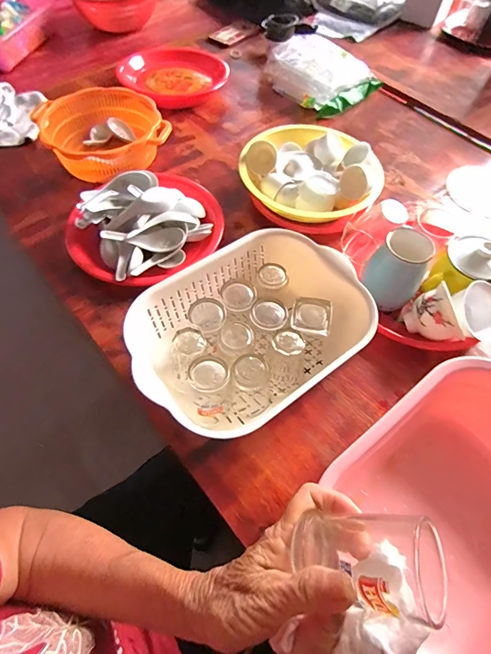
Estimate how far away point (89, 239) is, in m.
0.57
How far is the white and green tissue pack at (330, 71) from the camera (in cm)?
88.7
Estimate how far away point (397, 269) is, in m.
0.50
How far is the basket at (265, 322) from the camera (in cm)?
49.1
